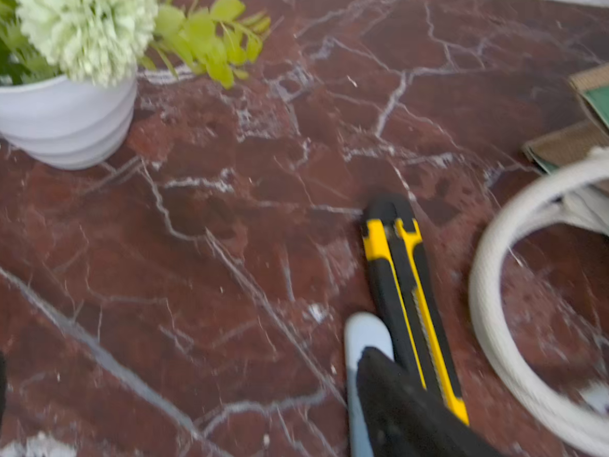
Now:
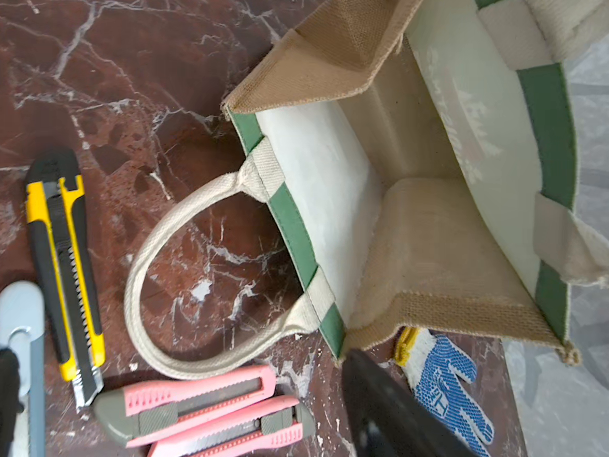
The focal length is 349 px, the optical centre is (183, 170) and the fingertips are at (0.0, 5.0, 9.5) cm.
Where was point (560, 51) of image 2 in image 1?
out of view
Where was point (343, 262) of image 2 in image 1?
out of view
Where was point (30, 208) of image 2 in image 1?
[372, 245]
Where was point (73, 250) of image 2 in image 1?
[418, 294]
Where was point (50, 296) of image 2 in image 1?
[399, 336]
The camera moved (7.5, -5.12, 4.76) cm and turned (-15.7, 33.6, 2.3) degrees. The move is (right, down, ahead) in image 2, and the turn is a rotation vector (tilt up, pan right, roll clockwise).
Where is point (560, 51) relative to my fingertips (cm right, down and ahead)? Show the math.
In image 1: out of view, so can't triangulate
Estimated depth ≈ 17.5 cm
Right of the camera ≈ 19.0 cm
Down from the camera ≈ -5.6 cm
Offset = (right, down, depth) − fingertips = (19.0, -5.6, 17.5) − (0.0, 5.0, 9.5) = (19.0, -10.6, 8.0) cm
Is that point where the fingertips would close? no
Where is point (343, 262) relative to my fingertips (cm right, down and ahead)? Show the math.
In image 1: out of view, so can't triangulate
Estimated depth ≈ 29.4 cm
Right of the camera ≈ 13.5 cm
Down from the camera ≈ 7.3 cm
Offset = (right, down, depth) − fingertips = (13.5, 7.3, 29.4) − (0.0, 5.0, 9.5) = (13.5, 2.3, 19.9) cm
Is that point where the fingertips would close? no
